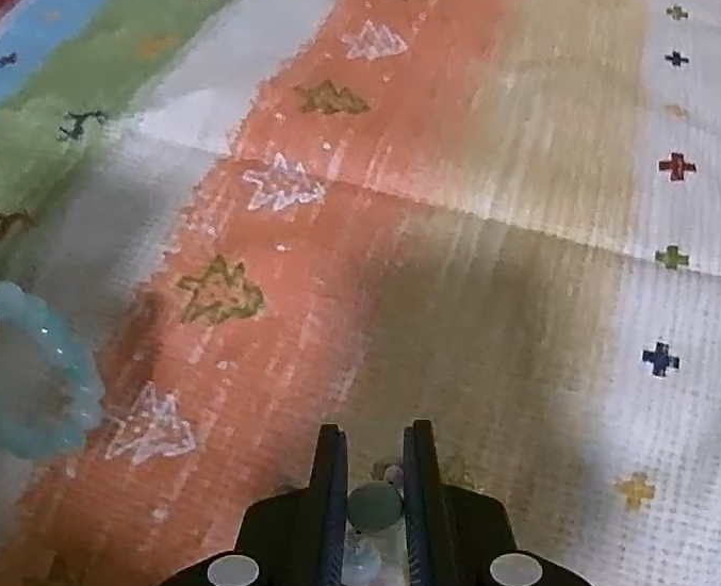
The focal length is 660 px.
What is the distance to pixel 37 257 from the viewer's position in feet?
1.005

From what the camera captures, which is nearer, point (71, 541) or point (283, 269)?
point (71, 541)

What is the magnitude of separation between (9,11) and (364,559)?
552 millimetres

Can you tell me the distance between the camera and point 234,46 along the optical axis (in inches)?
15.50

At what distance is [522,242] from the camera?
292 millimetres

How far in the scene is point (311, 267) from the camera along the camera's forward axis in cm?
29.2

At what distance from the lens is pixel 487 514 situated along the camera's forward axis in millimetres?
96

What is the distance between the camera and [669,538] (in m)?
0.211

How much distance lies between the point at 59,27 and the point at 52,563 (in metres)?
0.395

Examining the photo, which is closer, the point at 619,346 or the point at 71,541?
the point at 71,541

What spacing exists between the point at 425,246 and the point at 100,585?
0.654 ft

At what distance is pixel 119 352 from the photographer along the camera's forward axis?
27.3 cm

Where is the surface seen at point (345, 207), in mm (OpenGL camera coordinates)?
(-7, 41, -311)

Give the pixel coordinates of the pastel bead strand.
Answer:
[372,559]

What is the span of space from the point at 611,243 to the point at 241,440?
0.186 meters

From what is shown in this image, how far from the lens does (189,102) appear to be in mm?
364

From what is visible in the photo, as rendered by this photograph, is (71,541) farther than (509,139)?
No

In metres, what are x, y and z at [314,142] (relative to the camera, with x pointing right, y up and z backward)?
(-0.024, 0.079, -0.337)
